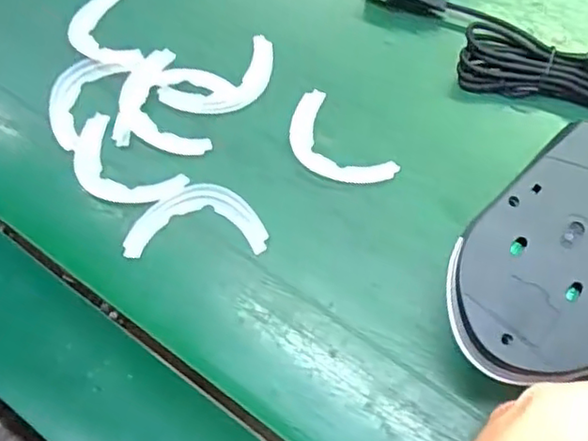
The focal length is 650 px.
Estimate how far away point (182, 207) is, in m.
0.30
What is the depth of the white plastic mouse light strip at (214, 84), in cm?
34.6
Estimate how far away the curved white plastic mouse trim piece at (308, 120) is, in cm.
32.3
